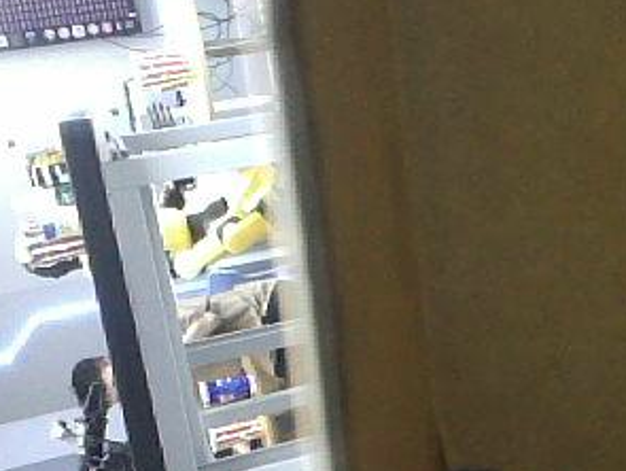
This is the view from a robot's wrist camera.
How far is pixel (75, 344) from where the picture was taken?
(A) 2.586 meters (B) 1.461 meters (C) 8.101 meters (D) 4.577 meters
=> (D) 4.577 meters
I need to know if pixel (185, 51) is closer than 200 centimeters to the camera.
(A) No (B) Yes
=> (A) No
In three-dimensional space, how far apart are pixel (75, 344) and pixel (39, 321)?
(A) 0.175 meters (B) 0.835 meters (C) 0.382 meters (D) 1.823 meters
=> (A) 0.175 meters
